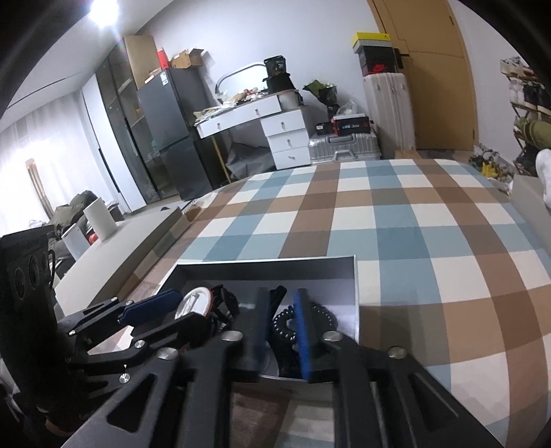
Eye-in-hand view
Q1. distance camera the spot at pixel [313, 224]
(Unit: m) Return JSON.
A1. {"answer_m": 0.320}

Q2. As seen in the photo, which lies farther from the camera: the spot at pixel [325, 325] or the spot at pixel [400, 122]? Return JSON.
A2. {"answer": "spot at pixel [400, 122]"}

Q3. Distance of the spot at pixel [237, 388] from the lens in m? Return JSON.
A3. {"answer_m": 0.147}

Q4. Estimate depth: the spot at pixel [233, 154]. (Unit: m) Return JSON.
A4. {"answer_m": 1.954}

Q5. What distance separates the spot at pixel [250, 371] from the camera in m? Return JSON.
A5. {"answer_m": 0.065}

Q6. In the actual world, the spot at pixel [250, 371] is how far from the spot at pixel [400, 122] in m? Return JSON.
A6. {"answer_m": 1.650}

